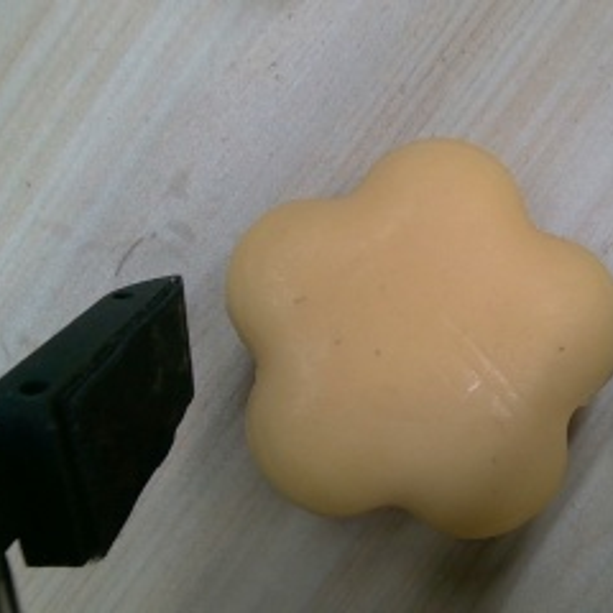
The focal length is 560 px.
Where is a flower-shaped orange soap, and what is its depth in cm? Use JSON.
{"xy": [427, 338], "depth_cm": 7.7}
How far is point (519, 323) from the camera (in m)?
0.078
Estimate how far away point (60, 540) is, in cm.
6.5
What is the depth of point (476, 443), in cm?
7.6
